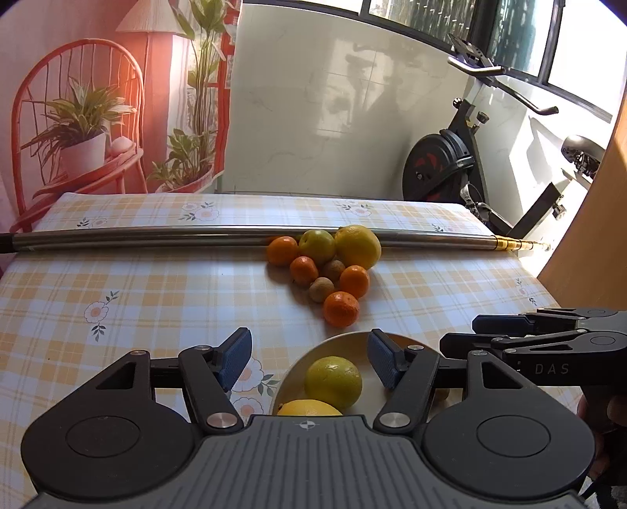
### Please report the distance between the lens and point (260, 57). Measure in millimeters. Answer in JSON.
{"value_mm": 1055}

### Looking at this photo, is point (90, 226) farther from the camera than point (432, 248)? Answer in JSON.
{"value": false}

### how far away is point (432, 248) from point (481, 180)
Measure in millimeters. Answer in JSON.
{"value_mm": 778}

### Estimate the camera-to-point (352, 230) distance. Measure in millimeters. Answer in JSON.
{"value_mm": 363}

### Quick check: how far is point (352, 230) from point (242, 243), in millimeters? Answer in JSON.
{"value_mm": 141}

